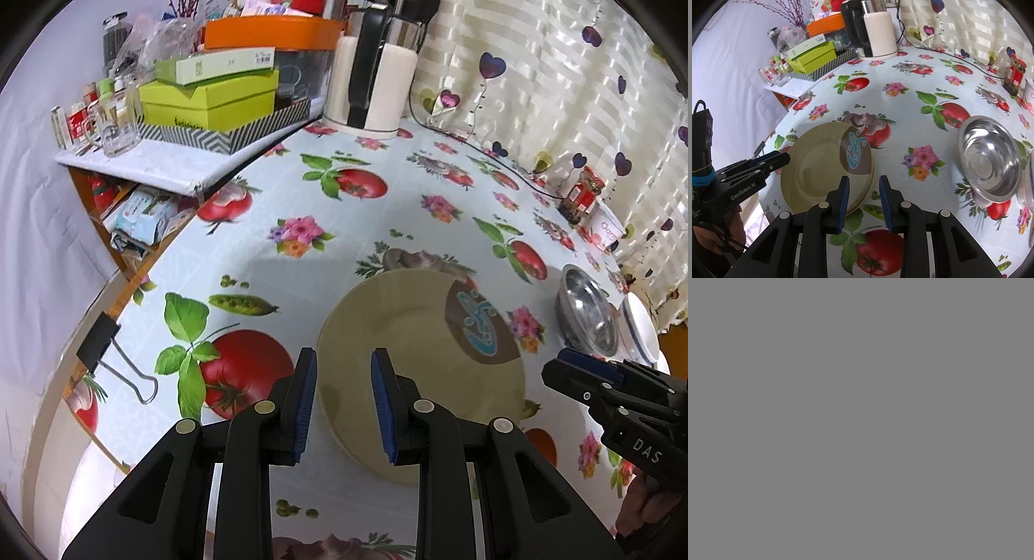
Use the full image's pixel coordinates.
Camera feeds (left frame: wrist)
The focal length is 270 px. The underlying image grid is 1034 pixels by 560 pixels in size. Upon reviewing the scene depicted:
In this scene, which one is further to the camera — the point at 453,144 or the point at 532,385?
the point at 453,144

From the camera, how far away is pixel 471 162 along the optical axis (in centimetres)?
43.8

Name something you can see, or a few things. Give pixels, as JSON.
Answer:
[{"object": "white cup", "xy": [606, 226]}]

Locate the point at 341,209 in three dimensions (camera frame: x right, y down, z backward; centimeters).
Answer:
(0.0, -8.4, -26.9)

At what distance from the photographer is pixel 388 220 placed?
0.888 ft

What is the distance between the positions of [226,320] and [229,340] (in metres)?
0.017

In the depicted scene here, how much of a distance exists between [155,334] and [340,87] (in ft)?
1.400

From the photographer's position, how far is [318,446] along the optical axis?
0.142m

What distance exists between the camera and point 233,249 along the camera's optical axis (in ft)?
0.720

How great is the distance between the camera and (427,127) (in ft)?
1.704

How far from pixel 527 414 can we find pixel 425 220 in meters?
0.227

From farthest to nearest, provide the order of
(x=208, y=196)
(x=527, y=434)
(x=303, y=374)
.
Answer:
1. (x=208, y=196)
2. (x=527, y=434)
3. (x=303, y=374)

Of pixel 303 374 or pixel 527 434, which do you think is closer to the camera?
pixel 303 374

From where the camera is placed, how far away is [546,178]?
19.33 inches

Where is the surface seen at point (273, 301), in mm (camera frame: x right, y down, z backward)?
(-52, 9, -197)

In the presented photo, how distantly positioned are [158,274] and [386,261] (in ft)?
0.678

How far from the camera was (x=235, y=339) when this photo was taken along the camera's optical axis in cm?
17.5

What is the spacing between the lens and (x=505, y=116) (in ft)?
1.356
